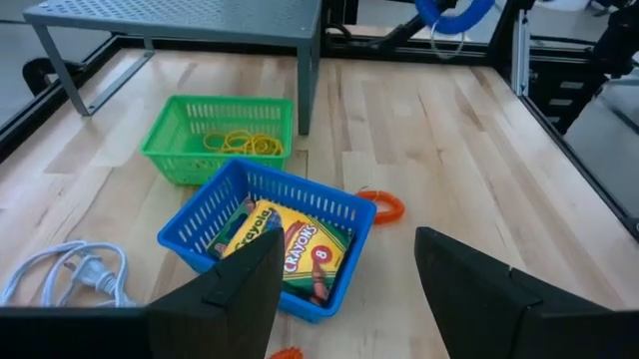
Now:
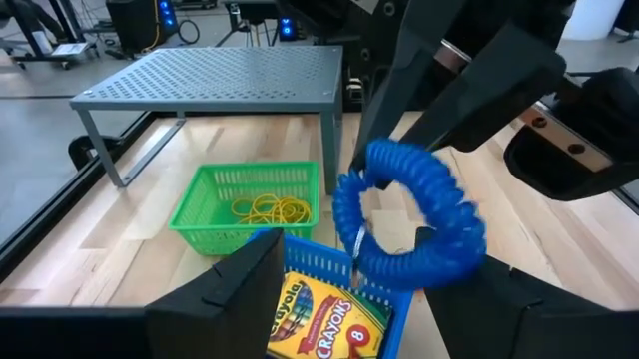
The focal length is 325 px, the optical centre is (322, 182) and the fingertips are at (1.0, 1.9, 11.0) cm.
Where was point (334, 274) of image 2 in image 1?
[303, 203]
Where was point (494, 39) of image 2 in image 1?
out of view
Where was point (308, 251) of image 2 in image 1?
[278, 182]
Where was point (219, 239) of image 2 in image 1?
[191, 168]
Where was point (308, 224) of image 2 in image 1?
[279, 156]
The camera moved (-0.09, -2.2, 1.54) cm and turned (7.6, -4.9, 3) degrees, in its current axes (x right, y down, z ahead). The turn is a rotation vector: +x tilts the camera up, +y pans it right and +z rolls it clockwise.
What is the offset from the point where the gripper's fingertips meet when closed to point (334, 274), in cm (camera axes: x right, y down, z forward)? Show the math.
Match in image 1: (303, 203)
Lens distortion: small
Corrected for the turn = (303, 203) rotated by (-7.6, 4.9, -3) degrees = (333, 247)
Disparity in y = 247 − 274 = -27 px
Pixels from centre = 247 − 182 = 65 px
Depth = (focal length × move down − pixels from centre × move ahead) ÷ disparity = (325 × (-2.2) − 65 × 1.54) ÷ (-27) = (-715 − 100.1) ÷ (-27) = -815.1 ÷ (-27) = 30.2 cm
Right of the camera = (x − centre x) × depth ÷ focal length = (334 − 322) × 30.2 ÷ 325 = 1.1 cm
Down from the camera = (y − centre y) × depth ÷ focal length = (274 − 182) × 30.2 ÷ 325 = 8.5 cm
From the fingertips = (right, down, depth) − fingertips = (1.1, 8.5, 30.2) − (1.0, 1.9, 11.0) = (0.1, 6.6, 19.2) cm
Would closing now pinch that exact spot? no
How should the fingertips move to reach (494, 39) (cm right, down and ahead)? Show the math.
Match in image 1: out of view, so can't triangulate
Depth by eye ≈ 11.9 cm
Right of the camera = (x − centre x) × depth ÷ focal length = (494 − 322) × 11.9 ÷ 325 = 6.3 cm
Down from the camera = (y − centre y) × depth ÷ focal length = (39 − 182) × 11.9 ÷ 325 = -5.2 cm
From the fingertips = (right, down, depth) − fingertips = (6.3, -5.2, 11.9) − (1.0, 1.9, 11.0) = (5.3, -7.1, 0.9) cm
Would closing now pinch that exact spot? no
